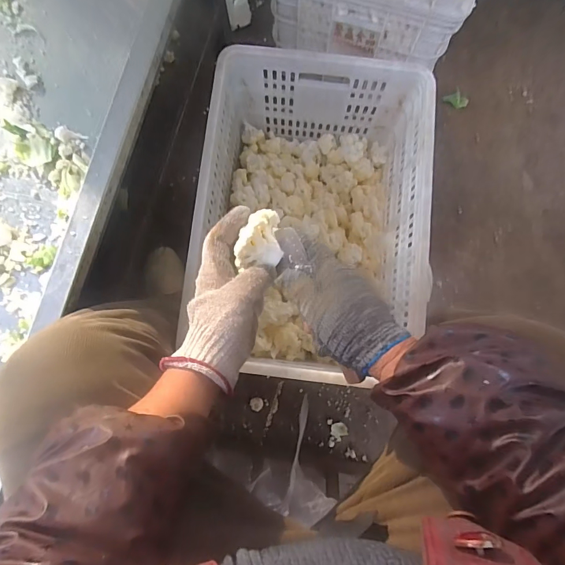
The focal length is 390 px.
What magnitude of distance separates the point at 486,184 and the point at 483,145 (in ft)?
0.287

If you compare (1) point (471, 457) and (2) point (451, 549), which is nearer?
(2) point (451, 549)

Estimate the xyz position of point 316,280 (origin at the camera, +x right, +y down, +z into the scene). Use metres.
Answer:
(0.031, -0.002, 0.354)

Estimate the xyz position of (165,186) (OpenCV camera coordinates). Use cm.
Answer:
(-24.7, -20.3, 82.0)

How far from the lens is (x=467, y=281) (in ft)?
2.821

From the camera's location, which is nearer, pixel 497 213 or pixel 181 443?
pixel 181 443

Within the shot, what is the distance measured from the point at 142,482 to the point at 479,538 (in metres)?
0.224

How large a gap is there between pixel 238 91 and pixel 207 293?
0.458 meters

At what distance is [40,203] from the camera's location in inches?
21.00

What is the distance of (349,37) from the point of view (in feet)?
2.373

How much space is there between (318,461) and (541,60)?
3.334 feet

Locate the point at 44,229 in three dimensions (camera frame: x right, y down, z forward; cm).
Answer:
(-32.4, -7.3, 52.9)

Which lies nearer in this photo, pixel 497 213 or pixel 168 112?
pixel 168 112

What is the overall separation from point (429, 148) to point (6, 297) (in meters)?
0.646

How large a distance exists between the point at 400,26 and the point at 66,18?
529 mm

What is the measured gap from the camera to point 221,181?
2.261ft

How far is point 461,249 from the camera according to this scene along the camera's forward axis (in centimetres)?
85.9

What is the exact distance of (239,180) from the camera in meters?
0.749

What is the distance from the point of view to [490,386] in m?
0.286

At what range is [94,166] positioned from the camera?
46.9 centimetres

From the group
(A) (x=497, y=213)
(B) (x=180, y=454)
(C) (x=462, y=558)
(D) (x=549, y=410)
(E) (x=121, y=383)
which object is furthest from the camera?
(A) (x=497, y=213)

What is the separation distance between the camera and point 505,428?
0.271m

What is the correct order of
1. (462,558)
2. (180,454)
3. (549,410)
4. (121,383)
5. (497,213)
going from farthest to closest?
1. (497,213)
2. (121,383)
3. (180,454)
4. (549,410)
5. (462,558)
